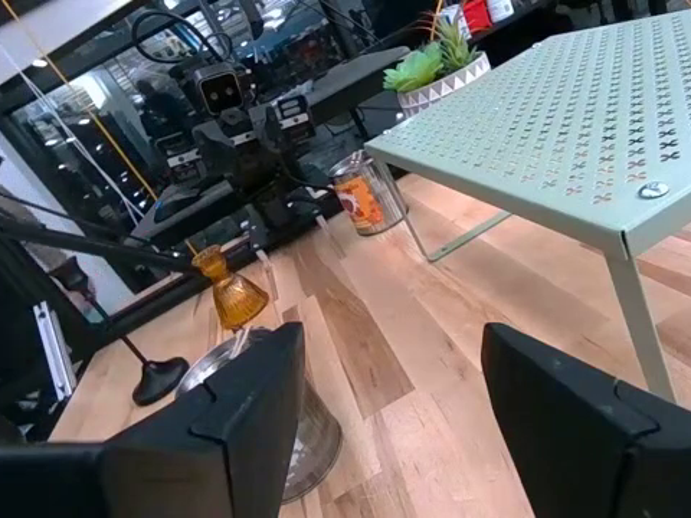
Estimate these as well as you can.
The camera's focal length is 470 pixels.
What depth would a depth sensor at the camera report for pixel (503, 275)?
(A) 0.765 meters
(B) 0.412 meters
(B) 0.412 meters
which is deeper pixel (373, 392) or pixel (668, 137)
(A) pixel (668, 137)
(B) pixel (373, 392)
(B) pixel (373, 392)
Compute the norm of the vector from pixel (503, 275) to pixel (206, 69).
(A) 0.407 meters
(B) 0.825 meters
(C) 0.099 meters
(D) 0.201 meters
(A) 0.407 meters
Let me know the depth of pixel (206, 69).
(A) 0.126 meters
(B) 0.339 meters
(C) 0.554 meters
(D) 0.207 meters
(C) 0.554 meters
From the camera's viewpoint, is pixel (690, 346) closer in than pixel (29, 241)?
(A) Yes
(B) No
(A) Yes
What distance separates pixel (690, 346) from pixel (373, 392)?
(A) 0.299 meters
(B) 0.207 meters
(B) 0.207 meters
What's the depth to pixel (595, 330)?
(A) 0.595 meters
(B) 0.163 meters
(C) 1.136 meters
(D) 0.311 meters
(D) 0.311 meters
